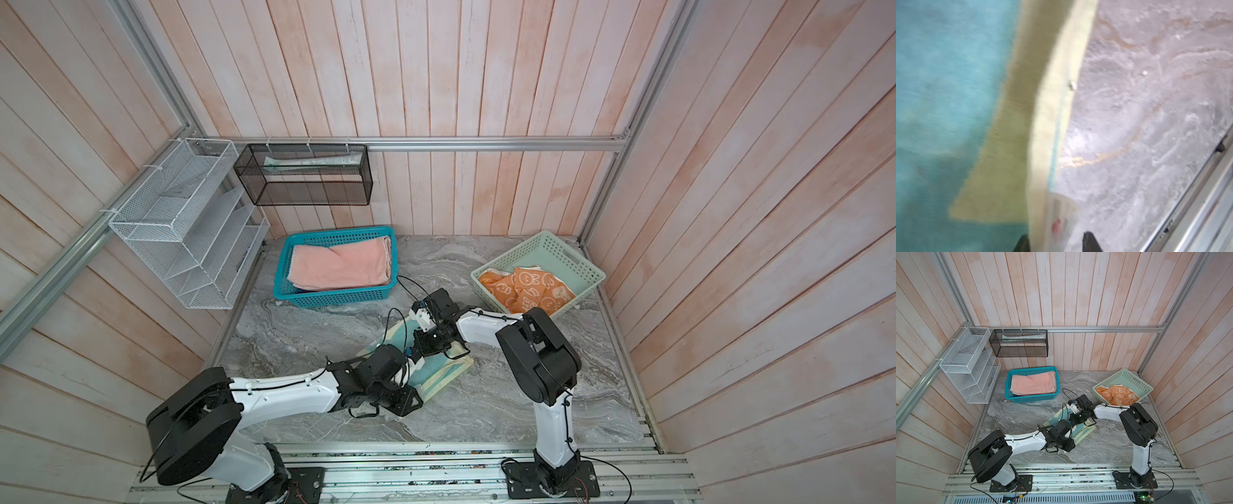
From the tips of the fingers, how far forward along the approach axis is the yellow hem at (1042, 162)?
around 34 millimetres
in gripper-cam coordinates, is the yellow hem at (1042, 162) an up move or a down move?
up
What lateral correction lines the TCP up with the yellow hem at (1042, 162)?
left by 7 millimetres
